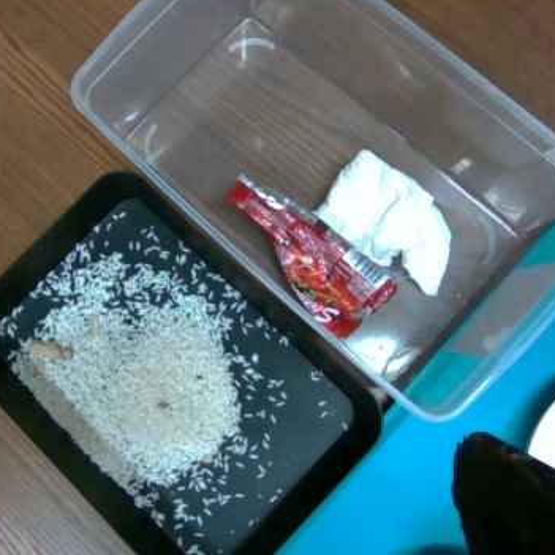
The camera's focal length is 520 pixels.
Input: Would you say the end effector should go up or down, in its camera view, to point directly at the black tray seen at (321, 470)?
Output: down
Input: Determine the left-right offset of the red wrapper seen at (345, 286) from the fingertips. Measure in cm.
Output: 9.4 centimetres right
Input: Distance from the jaw tips to the white napkin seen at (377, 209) along the approach axis, in cm?
Output: approx. 28.4 centimetres
Input: From the fingertips, how far forward (along the gripper axis) is the black tray, in cm?
Output: approx. 20.4 centimetres
Input: How far forward until the jaws are level with the red wrapper, in cm?
Output: approx. 25.0 centimetres
Input: is the gripper right of the black tray
Output: no
Input: Horizontal alignment with the white napkin requires moving which way, left or right?
Output: right
